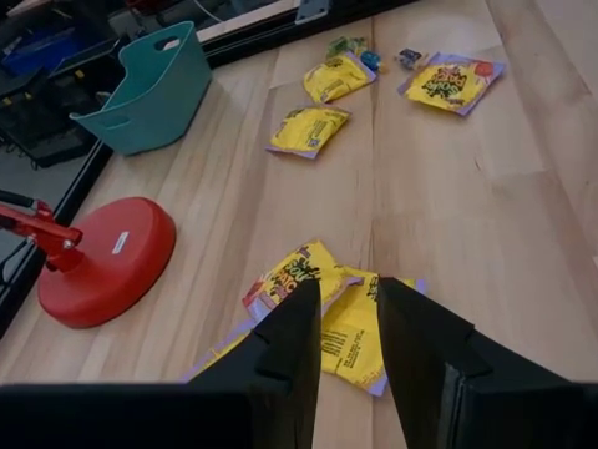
> What distance separates pixel <50, 361> from the camera? [cm]
Estimated at 36.8 centimetres.
> Between pixel <564, 217> and pixel <46, 135>, how far is it? [cm]
Roughly 309.4 centimetres in a straight line.
> Depth to pixel <564, 217>, please. [cm]
26.9 centimetres or so.
> How far does the camera sit from pixel <67, 55>? [cm]
Approximately 271.0 centimetres.
> How far does pixel <480, 69> lie from the point of view of this shot? [cm]
The camera is 38.7 centimetres from pixel <480, 69>.
> What distance is pixel <125, 332> from the camera at? [cm]
35.5 centimetres, roughly.
> Work out how far pixel <447, 167> is from the camera's viewpoint. [cm]
Looks like 33.6 centimetres.
